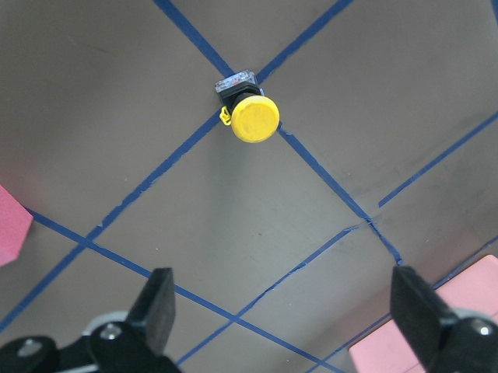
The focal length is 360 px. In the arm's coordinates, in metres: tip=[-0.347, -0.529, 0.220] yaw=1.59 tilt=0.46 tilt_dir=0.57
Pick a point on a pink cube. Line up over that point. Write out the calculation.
Pink cube: pixel (16, 219)
Where the gripper would land: (210, 98)
Offset right in the picture ≈ -0.194 m
Offset up in the picture ≈ -0.087 m
Picture right, in the arm's axes = (cos(yaw), sin(yaw)) = (cos(1.59), sin(1.59)) = (-0.019, 1.000)
Picture up, in the arm's axes = (-sin(yaw), cos(yaw)) = (-1.000, -0.019)
Move = offset right × picture right + offset up × picture up = -0.194 × (-0.019, 1.000) + (-0.087) × (-1.000, -0.019) = (0.091, -0.192) m
New position = tip + move = (-0.347, -0.529) + (0.091, -0.192) = (-0.256, -0.721) m
Distance to move = √(0.091² + (-0.192)²) = 0.212 m
Lined up before the move (within 0.02 m)? 0.212 ≥ 0.02, so no
